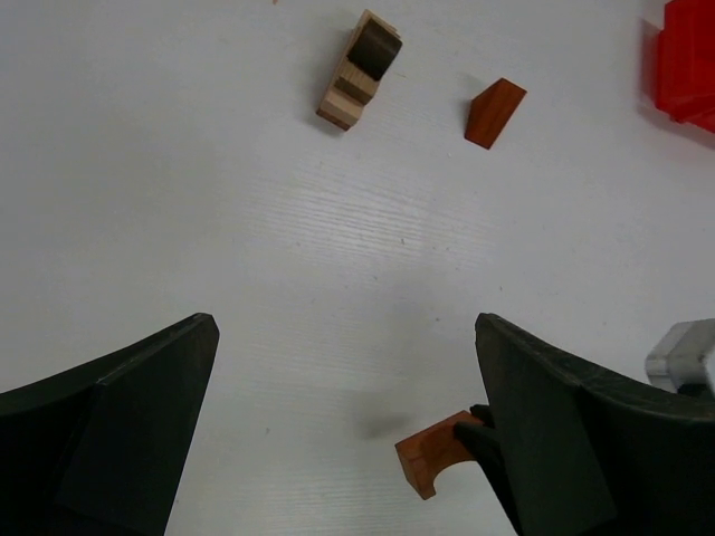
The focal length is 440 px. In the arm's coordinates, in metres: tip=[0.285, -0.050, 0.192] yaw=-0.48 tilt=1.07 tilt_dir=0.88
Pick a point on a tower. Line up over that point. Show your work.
Tower: at (360, 69)
Going straight down, the gripper lands at: (264, 329)
Offset right in the image: about 0.058 m
Offset up in the image: about 0.188 m
Image right, in the arm's axes = (cos(yaw), sin(yaw)) = (cos(-0.48), sin(-0.48)) = (0.887, -0.462)
Image up, in the arm's axes = (-sin(yaw), cos(yaw)) = (0.462, 0.887)
Move = offset right * image right + offset up * image up = 0.058 * (0.887, -0.462) + 0.188 * (0.462, 0.887) = (0.138, 0.140) m
Goal = tip + move = (0.285, -0.050) + (0.138, 0.140) = (0.423, 0.090) m
Length of the move = sqrt(0.138^2 + 0.140^2) = 0.197 m
Already lined up (within 0.02 m)? 0.197 >= 0.02, so no
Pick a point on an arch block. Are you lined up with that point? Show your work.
Arch block: at (434, 456)
Going straight down, the gripper lands at: (264, 329)
Offset right in the image: about 0.107 m
Offset up in the image: about -0.087 m
Image right, in the arm's axes = (cos(yaw), sin(yaw)) = (cos(-0.48), sin(-0.48)) = (0.887, -0.462)
Image up, in the arm's axes = (-sin(yaw), cos(yaw)) = (0.462, 0.887)
Move = offset right * image right + offset up * image up = 0.107 * (0.887, -0.462) + (-0.087) * (0.462, 0.887) = (0.055, -0.127) m
Goal = tip + move = (0.285, -0.050) + (0.055, -0.127) = (0.340, -0.177) m
Length of the move = sqrt(0.055^2 + (-0.127)^2) = 0.138 m
Lined up (within 0.02 m)? 0.138 >= 0.02, so no
